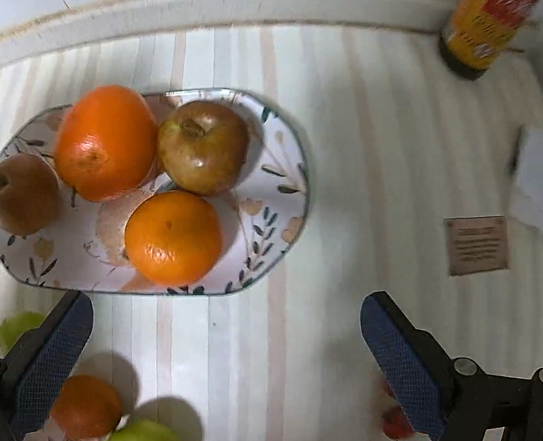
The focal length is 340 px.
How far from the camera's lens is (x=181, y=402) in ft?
0.752

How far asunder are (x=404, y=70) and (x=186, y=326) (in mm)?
302

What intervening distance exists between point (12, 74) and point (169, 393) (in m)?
0.377

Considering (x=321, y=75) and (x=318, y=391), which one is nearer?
(x=318, y=391)

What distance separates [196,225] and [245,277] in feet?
0.168

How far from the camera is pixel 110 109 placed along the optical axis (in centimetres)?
19.3

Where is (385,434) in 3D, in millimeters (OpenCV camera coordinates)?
(96, 169, 221)

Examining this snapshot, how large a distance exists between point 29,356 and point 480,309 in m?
0.310

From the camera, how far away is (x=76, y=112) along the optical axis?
0.191 metres

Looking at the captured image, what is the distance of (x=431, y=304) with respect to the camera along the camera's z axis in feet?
0.825

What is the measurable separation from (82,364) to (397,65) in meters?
0.393

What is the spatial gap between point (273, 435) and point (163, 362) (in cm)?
10.3

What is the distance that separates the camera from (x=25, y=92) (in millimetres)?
278

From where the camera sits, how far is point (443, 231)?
264mm

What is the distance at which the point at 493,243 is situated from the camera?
0.263m

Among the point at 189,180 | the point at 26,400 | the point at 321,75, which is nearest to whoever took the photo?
the point at 26,400

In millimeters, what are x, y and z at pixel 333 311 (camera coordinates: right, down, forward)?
(48, 68, 248)

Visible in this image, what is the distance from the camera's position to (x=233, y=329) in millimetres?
243

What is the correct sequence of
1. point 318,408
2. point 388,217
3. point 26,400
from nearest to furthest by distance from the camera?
point 26,400 → point 318,408 → point 388,217

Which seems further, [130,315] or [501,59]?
[501,59]

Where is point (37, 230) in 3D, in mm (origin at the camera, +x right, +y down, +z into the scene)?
(-181, 11, 221)

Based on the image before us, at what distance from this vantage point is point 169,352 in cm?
23.7

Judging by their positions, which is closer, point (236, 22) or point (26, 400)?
point (26, 400)
